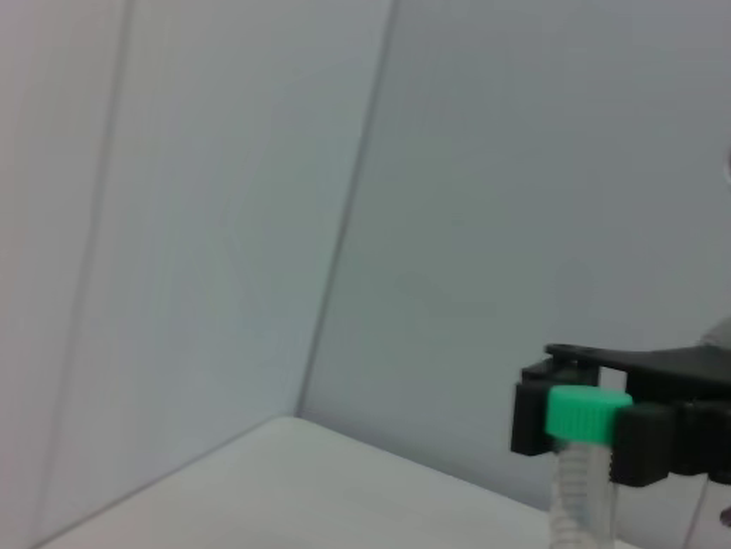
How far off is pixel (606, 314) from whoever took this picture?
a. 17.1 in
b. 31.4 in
b
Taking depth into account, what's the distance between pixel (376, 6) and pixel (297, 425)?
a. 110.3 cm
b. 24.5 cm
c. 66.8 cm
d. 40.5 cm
d
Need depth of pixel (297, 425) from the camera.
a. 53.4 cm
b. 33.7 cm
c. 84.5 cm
c
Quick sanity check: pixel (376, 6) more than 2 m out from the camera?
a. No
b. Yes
a
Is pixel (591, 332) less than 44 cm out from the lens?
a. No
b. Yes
a
